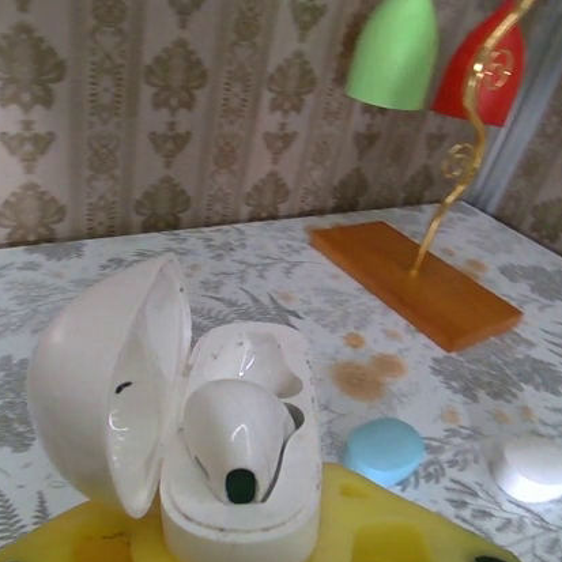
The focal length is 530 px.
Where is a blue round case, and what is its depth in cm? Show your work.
Location: (383, 451)
Edges: (351, 431), (417, 466)
Size in the image = √((417 − 351)² + (466 − 431)²) = 75 px
Real size ≈ 4.7 cm
Depth = focal length × real size ÷ size in the image = 530 × 4.7 ÷ 75 = 33.2 cm
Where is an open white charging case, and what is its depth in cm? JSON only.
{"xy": [248, 521], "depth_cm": 5.9}
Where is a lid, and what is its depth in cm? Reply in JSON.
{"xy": [105, 380], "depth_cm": 6.0}
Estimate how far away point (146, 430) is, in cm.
6.9
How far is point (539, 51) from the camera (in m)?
0.751
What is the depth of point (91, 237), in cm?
56.6
